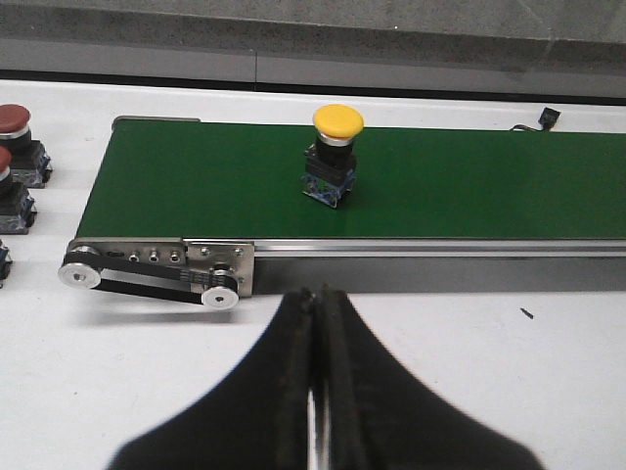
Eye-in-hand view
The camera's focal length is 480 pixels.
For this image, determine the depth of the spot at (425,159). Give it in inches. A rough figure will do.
Around 18in
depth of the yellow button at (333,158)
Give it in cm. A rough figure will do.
Around 36cm
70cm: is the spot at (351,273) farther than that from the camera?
No
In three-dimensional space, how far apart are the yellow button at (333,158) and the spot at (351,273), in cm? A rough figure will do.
Around 12cm
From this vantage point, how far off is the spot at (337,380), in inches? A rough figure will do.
Around 3in
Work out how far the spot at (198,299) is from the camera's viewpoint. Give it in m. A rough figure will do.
Around 0.37m
